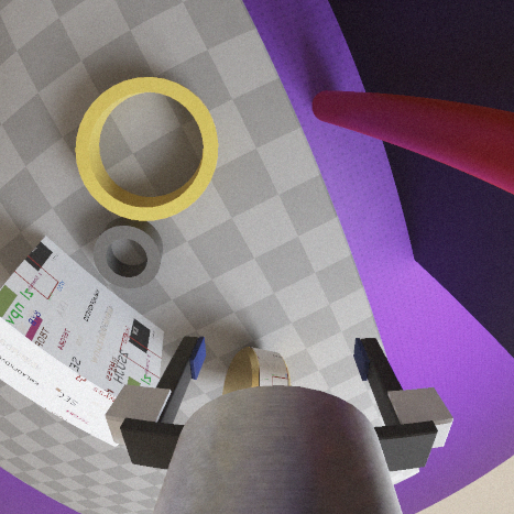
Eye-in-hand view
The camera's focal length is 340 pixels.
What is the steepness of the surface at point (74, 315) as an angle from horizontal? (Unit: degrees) 90
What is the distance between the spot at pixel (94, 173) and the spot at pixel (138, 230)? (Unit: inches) 2.0
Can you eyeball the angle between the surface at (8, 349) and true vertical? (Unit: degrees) 90
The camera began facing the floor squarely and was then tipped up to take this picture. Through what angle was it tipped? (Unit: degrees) 29
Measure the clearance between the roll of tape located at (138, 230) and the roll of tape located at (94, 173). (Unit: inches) 0.3
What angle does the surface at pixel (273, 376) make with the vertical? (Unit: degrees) 20
